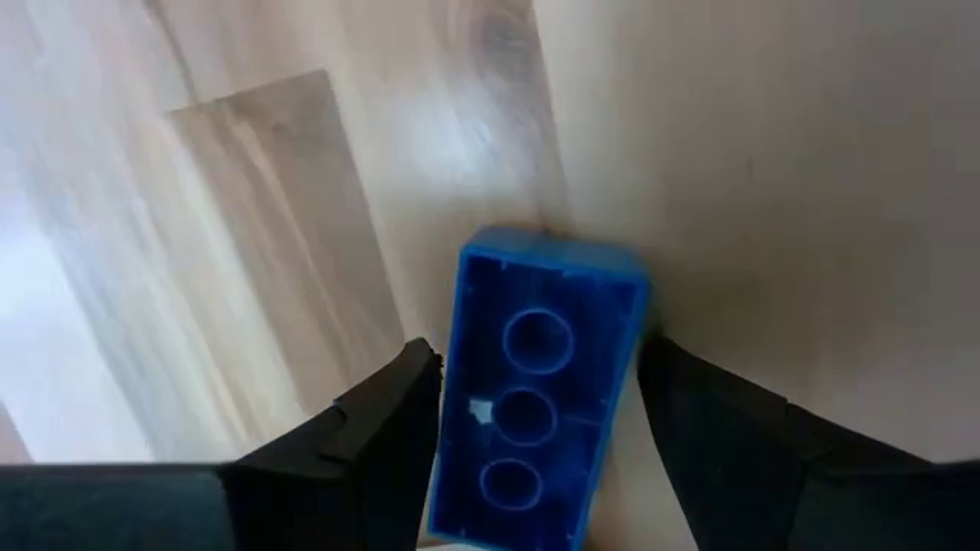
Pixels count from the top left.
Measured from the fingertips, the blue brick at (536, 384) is 0.6 in away.
